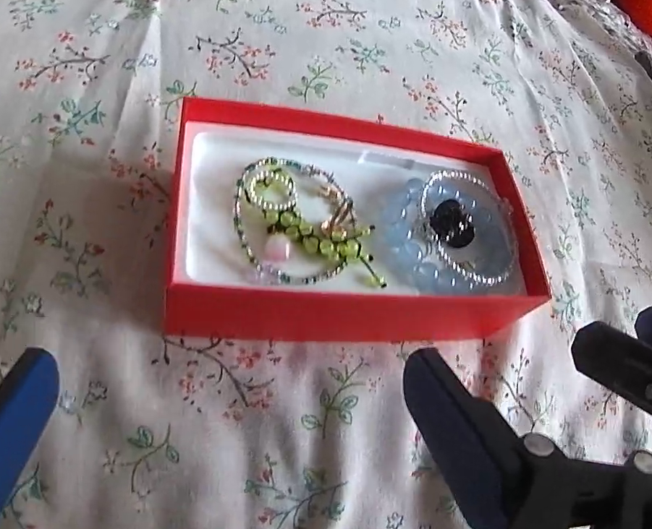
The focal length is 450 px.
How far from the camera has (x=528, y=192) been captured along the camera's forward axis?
31.2cm

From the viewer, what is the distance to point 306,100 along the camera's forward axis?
0.273 m

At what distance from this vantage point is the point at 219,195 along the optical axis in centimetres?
18.0

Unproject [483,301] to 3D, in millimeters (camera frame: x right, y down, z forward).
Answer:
(70, 17, 187)

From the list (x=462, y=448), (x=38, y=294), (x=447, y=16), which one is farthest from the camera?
(x=447, y=16)

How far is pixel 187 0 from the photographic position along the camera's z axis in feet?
0.894

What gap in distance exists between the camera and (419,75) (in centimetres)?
31.5

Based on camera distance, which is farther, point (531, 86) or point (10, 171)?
point (531, 86)

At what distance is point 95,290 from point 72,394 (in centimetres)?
4.9

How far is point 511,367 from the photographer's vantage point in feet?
0.777

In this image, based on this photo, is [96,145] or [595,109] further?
[595,109]

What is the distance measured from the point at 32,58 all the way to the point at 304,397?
256 millimetres

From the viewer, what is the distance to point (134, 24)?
246 millimetres

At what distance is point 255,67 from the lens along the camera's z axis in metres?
0.268

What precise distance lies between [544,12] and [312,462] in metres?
0.505

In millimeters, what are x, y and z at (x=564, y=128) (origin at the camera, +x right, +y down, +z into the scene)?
(231, -119, 364)

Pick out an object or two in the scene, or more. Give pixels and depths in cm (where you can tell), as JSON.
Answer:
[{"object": "red box", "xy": [348, 316], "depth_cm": 18.2}, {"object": "pale blue beaded bracelet", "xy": [434, 261]}, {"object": "thin silver chain bracelet", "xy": [464, 189]}, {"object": "floral bedspread", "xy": [29, 102], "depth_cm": 20.2}]

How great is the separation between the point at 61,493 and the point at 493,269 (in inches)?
8.74
